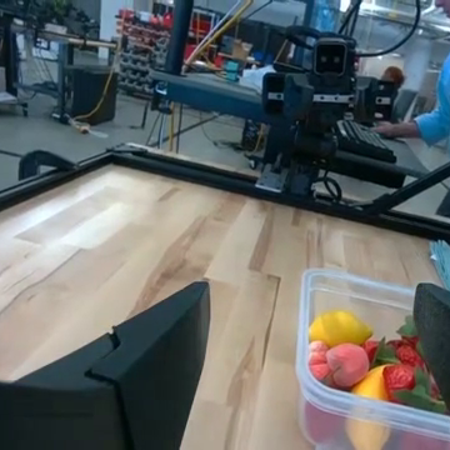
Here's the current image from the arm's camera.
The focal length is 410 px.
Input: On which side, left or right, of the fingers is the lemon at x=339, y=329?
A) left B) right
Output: B)
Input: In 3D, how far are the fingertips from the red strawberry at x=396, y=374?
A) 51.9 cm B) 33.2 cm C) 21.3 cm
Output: C)
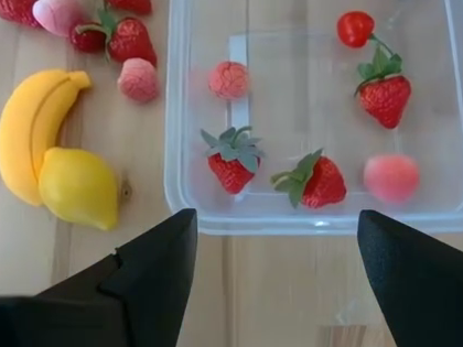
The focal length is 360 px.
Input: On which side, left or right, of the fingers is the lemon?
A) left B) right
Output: A)
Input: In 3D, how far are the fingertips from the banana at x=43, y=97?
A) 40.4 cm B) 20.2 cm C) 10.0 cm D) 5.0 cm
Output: B)
